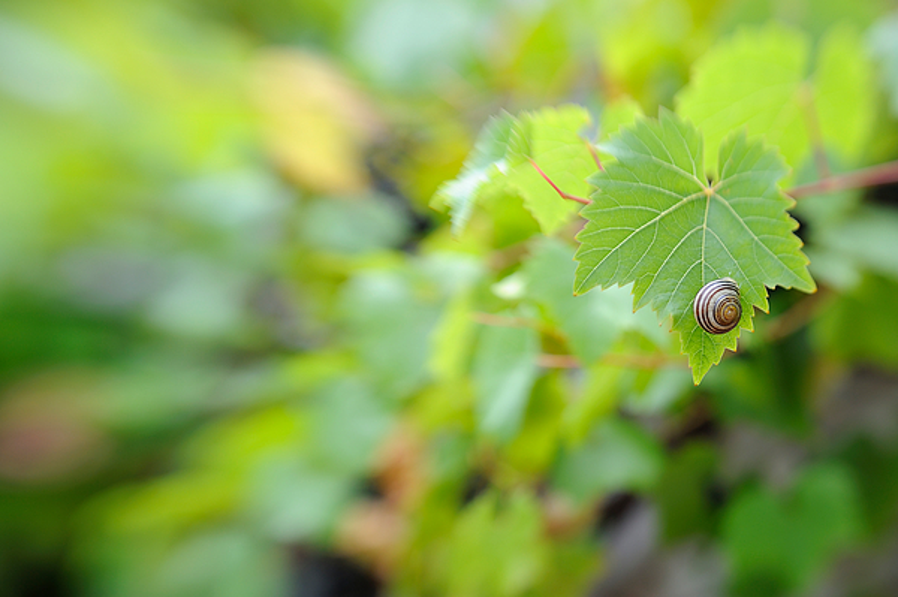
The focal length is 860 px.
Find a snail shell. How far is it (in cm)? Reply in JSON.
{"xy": [719, 305], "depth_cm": 26.5}
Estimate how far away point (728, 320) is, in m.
0.265
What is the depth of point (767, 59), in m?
0.429
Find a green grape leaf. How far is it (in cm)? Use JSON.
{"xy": [689, 228], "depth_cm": 28.5}
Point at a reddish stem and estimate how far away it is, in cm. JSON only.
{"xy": [557, 189], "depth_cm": 31.1}
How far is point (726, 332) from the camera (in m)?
0.268
